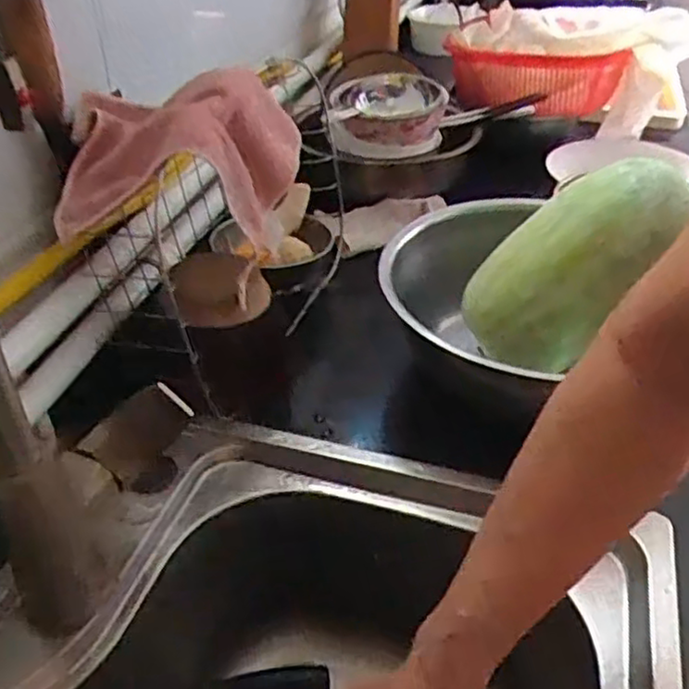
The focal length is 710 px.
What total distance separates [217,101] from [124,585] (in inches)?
13.40

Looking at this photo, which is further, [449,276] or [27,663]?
[449,276]

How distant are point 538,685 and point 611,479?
20.5cm

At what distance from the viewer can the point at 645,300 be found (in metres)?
0.345

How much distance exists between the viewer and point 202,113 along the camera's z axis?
19.51 inches

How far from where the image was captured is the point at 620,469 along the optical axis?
361 millimetres

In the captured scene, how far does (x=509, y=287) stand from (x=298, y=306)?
22.3cm

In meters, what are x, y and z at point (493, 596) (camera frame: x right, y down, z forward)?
(0.079, 0.134, 0.378)

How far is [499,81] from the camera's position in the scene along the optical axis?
2.913ft

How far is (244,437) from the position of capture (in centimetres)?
55.6

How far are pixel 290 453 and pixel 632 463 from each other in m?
0.268

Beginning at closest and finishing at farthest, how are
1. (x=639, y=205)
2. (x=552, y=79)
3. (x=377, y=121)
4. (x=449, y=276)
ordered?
(x=639, y=205) < (x=449, y=276) < (x=377, y=121) < (x=552, y=79)

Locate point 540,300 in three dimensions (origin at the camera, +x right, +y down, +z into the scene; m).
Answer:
(0.150, -0.034, 0.545)

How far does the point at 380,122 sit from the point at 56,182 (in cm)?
38.1

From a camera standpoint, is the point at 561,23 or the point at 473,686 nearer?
the point at 473,686

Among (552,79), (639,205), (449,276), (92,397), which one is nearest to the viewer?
(639,205)

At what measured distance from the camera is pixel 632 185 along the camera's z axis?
0.530 meters

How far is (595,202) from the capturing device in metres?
0.534

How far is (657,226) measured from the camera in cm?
52.1

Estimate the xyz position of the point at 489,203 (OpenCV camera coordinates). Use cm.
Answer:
(13.6, -13.3, 66.7)

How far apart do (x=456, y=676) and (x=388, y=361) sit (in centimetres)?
32.0

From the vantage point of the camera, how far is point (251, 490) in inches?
21.18

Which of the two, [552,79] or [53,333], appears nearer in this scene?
[53,333]
